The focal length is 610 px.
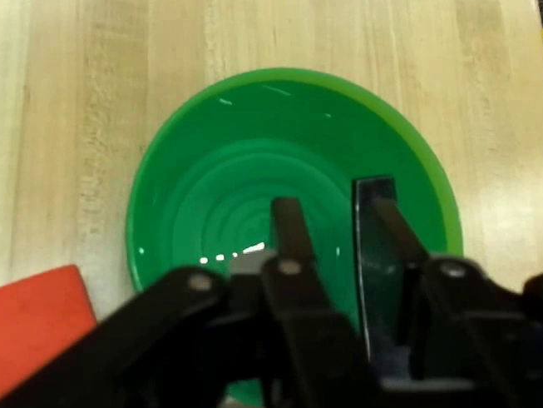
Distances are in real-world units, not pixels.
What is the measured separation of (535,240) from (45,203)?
226mm

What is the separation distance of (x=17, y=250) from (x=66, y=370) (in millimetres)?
167

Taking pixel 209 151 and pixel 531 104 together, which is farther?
pixel 531 104

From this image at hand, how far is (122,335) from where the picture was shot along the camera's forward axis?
0.10m

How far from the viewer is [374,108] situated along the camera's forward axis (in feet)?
0.76

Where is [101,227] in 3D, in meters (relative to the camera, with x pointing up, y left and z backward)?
(-0.010, 0.071, -0.253)

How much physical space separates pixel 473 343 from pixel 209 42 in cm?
21.8

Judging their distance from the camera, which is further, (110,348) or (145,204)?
(145,204)

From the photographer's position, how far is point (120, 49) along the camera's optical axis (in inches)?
10.74

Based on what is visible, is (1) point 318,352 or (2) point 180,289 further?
(2) point 180,289

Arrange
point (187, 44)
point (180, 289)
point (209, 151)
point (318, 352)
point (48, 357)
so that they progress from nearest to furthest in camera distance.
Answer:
point (318, 352) → point (180, 289) → point (48, 357) → point (209, 151) → point (187, 44)

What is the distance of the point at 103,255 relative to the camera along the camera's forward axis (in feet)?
0.82

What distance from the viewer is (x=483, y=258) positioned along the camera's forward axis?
0.29 metres

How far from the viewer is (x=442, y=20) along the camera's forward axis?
12.51 inches

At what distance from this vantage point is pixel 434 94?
306 mm

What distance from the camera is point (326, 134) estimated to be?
0.25 meters

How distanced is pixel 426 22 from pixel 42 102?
7.65 inches

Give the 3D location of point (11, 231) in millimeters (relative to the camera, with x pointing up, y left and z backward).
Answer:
(-11, 107, -244)

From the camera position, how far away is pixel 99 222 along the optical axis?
0.25m

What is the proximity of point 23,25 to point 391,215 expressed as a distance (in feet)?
0.64

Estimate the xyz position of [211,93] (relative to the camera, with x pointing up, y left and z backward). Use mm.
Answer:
(40, 22, -220)

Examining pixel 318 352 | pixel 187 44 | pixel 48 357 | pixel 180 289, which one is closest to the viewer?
pixel 318 352

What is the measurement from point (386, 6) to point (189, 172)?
14.4cm
